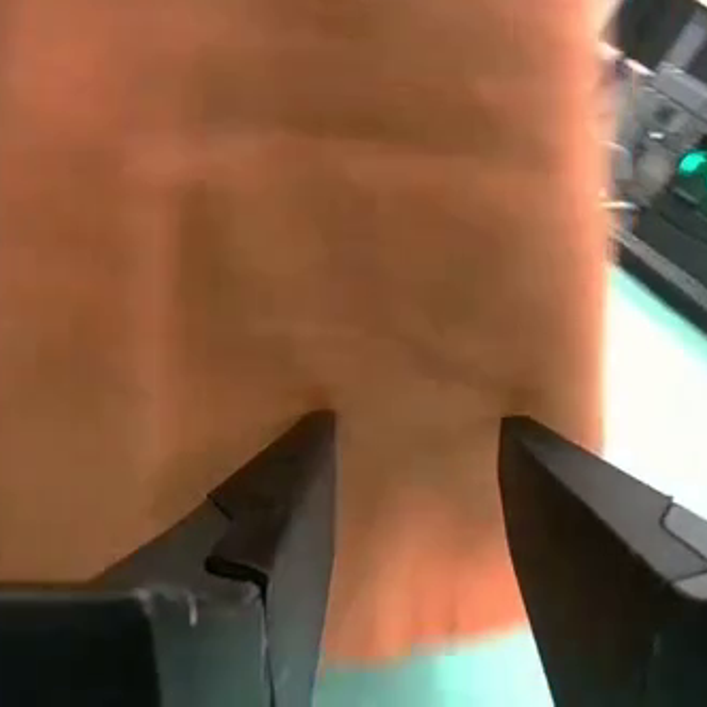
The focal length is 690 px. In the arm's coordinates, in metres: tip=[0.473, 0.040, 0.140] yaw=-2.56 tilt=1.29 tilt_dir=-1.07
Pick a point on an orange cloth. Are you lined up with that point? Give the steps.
Orange cloth: pixel (118, 196)
Spot straight below the gripper: (403, 471)
Offset right in the image ≈ -0.054 m
Offset up in the image ≈ 0.021 m
Image right, in the arm's axes = (cos(yaw), sin(yaw)) = (cos(-2.56), sin(-2.56)) = (-0.836, -0.549)
Image up, in the arm's axes = (-sin(yaw), cos(yaw)) = (0.549, -0.836)
Move = offset right × image right + offset up × image up = -0.054 × (-0.836, -0.549) + 0.021 × (0.549, -0.836) = (0.057, 0.012) m
Target = tip + move = (0.473, 0.040) + (0.057, 0.012) = (0.530, 0.052) m
Length of the move = √(0.057² + 0.012²) = 0.058 m
Lined up (within 0.02 m)? 0.058 ≥ 0.02, so no
